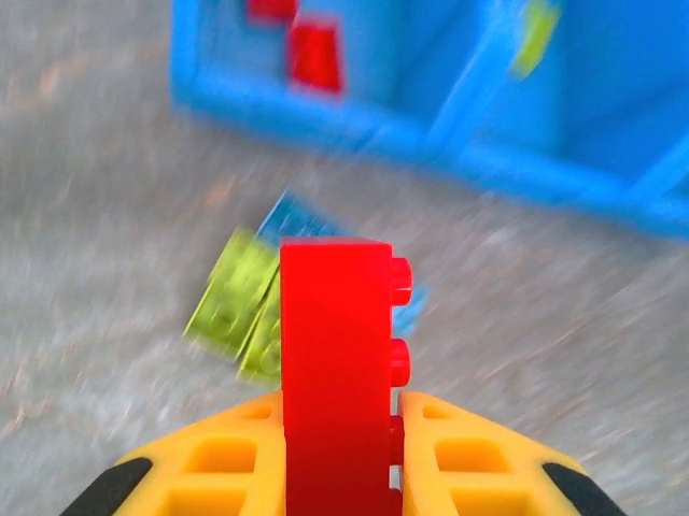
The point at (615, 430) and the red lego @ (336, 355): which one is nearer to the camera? The red lego @ (336, 355)
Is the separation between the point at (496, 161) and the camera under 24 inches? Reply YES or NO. YES
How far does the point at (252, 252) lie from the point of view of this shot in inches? 9.5 inches
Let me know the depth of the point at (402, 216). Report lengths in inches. 11.7 inches
